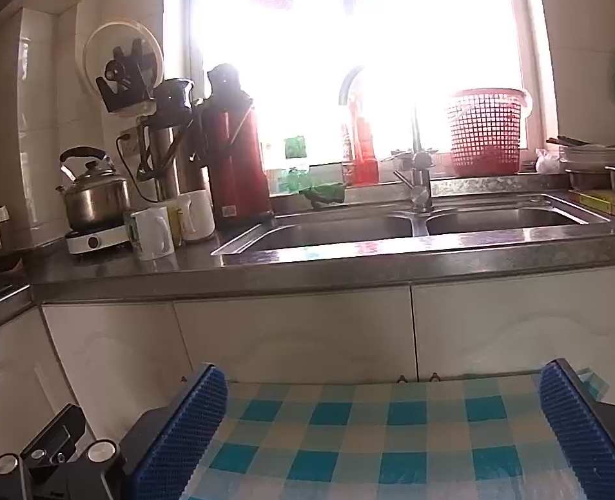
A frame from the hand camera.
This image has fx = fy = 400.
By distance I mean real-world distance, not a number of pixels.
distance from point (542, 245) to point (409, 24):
886 millimetres.
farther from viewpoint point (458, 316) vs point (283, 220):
Point (283, 220).
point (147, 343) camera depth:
707 millimetres.
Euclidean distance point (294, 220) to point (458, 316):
548 millimetres.
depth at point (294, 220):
1008 millimetres.
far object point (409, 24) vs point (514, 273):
Point (409, 24).
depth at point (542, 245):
478 millimetres.
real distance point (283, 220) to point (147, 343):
474 millimetres.
